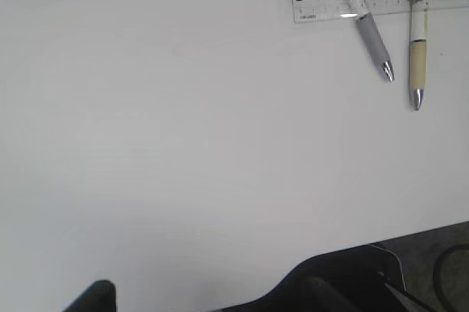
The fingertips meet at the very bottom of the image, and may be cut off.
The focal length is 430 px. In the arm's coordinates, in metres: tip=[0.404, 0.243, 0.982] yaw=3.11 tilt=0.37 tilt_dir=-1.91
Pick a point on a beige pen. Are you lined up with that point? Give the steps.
Beige pen: pixel (417, 48)
Going straight down, the gripper lands at: (172, 231)
Gap right in the image ≈ 0.193 m
Gap up in the image ≈ 0.146 m
Image right, in the arm's axes = (cos(yaw), sin(yaw)) = (cos(3.11), sin(3.11)) = (-1.000, 0.032)
Image up, in the arm's axes = (-sin(yaw), cos(yaw)) = (-0.032, -1.000)
Move = gap right × image right + gap up × image up = 0.193 × (-1.000, 0.032) + 0.146 × (-0.032, -1.000) = (-0.198, -0.140) m
Goal = tip + move = (0.404, 0.243) + (-0.198, -0.140) = (0.206, 0.103) m
Length of the move = √((-0.198)² + (-0.140)²) = 0.242 m
Lined up (within 0.02 m)? 0.242 ≥ 0.02, so no
